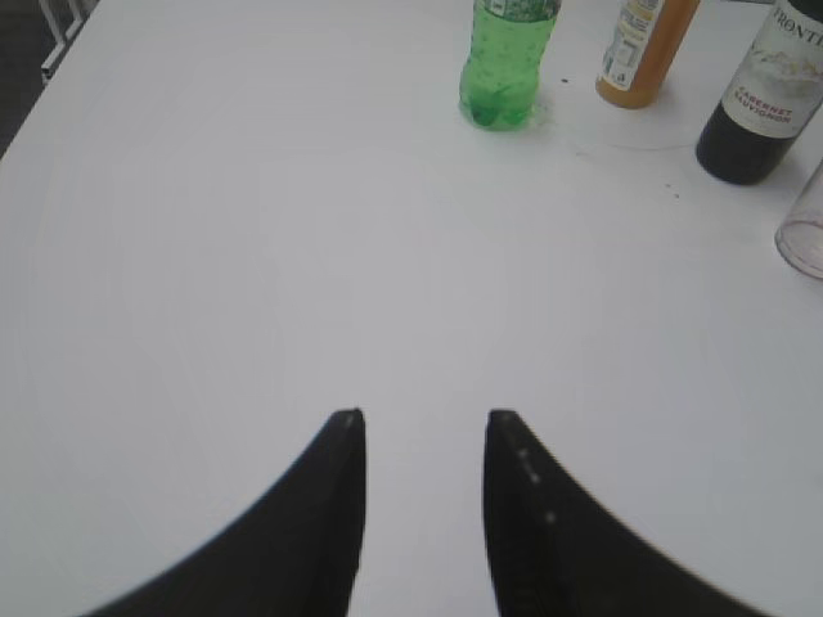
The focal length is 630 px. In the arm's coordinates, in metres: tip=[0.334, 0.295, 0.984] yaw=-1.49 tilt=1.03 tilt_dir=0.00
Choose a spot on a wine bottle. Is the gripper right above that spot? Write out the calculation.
Wine bottle: pixel (765, 97)
Going straight down, the gripper lands: below the image
Gap right in the image: about 0.226 m
Gap up in the image: about 0.289 m
Image right, in the arm's axes = (cos(yaw), sin(yaw)) = (cos(-1.49), sin(-1.49)) = (0.081, -0.997)
Image up, in the arm's axes = (-sin(yaw), cos(yaw)) = (0.997, 0.081)
Move = gap right * image right + gap up * image up = 0.226 * (0.081, -0.997) + 0.289 * (0.997, 0.081) = (0.306, -0.202) m
Target = tip + move = (0.334, 0.295) + (0.306, -0.202) = (0.640, 0.093) m
Length of the move = sqrt(0.306^2 + (-0.202)^2) = 0.367 m
Lined up (within 0.02 m)? 0.367 >= 0.02, so no
